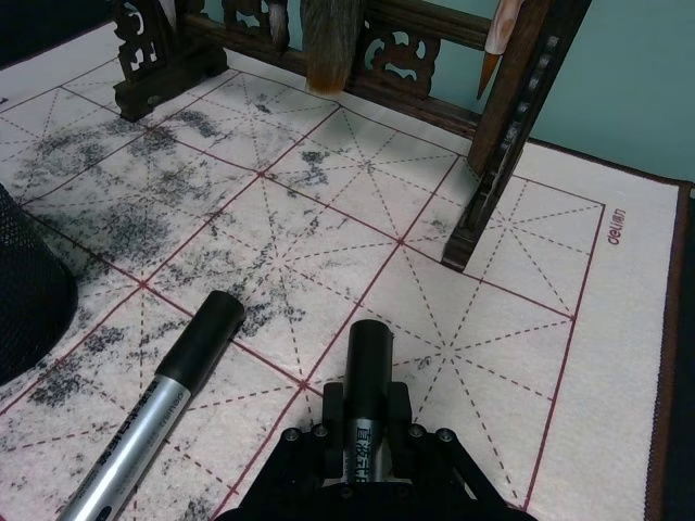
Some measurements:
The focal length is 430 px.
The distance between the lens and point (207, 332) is 0.187 meters.
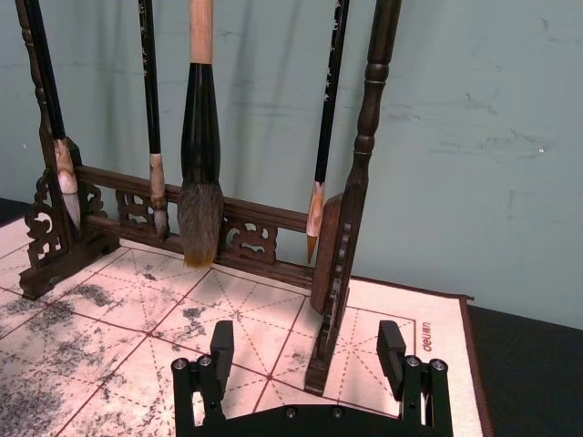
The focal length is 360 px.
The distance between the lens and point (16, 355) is 0.250 meters.
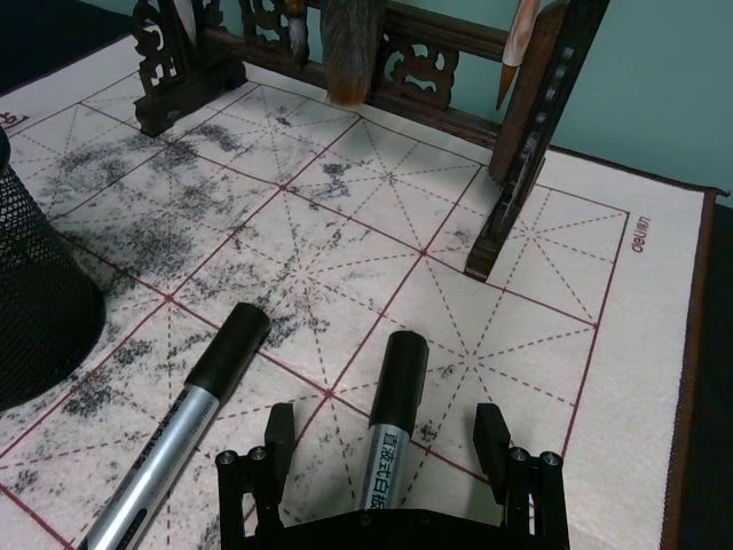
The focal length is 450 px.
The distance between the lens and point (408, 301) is 0.237 meters.
